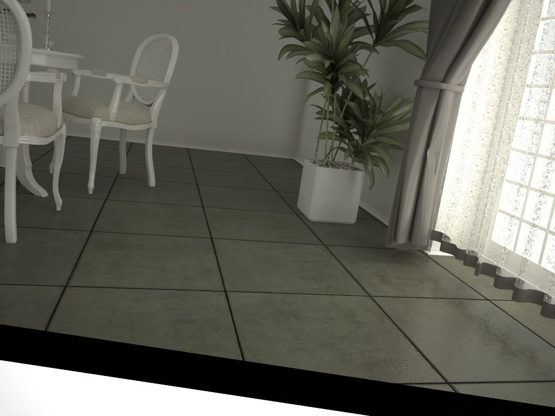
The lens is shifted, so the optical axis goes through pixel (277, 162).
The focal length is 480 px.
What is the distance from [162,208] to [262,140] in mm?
2724

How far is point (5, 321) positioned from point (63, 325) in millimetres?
171

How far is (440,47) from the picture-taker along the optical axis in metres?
2.27

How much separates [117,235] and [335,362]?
1.28m

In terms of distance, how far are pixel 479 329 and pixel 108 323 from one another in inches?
54.0

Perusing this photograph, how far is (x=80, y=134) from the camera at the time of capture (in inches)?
198

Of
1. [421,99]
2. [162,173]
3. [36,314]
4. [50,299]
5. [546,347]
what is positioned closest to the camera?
[36,314]

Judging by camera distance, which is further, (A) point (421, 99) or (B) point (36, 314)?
(A) point (421, 99)

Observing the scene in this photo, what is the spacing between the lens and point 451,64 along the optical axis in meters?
2.28

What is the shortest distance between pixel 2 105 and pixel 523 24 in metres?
2.32

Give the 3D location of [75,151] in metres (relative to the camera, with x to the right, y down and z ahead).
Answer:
(-1.77, -0.09, 4.18)

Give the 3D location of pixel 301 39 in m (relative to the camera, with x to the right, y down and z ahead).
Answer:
(0.15, -0.76, 2.94)

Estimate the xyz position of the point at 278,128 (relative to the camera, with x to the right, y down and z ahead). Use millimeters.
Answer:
(16, -392, 5494)

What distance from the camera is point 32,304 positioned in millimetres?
1576

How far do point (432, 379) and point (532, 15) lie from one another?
1583 mm

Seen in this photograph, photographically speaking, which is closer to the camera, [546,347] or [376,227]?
[546,347]

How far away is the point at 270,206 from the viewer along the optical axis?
328cm

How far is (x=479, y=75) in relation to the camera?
2.32 metres

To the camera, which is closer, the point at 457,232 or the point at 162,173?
the point at 457,232

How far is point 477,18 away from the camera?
83.6 inches

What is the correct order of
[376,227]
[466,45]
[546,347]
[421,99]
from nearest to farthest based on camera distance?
[546,347], [466,45], [421,99], [376,227]

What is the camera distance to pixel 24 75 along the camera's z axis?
1913 mm

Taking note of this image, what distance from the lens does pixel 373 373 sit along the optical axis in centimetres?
146
